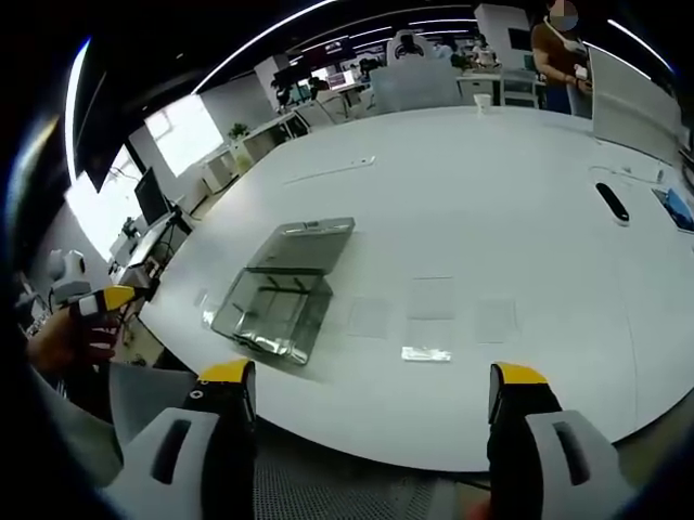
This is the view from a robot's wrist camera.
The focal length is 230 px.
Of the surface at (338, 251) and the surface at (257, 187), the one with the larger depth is the surface at (257, 187).
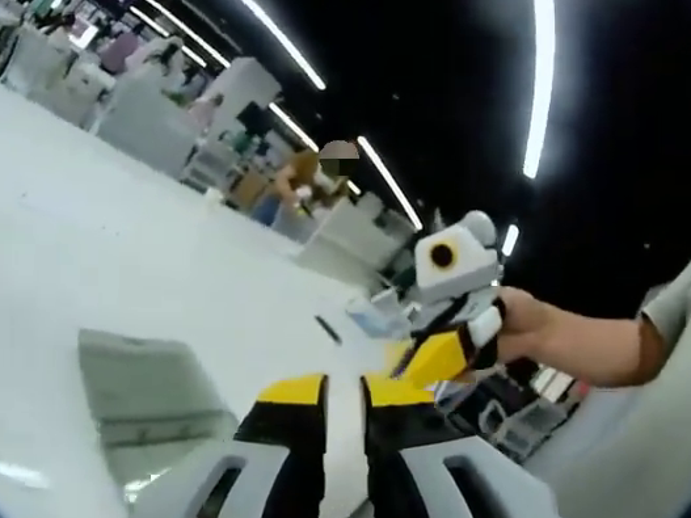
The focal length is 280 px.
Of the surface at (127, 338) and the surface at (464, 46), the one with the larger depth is the surface at (464, 46).
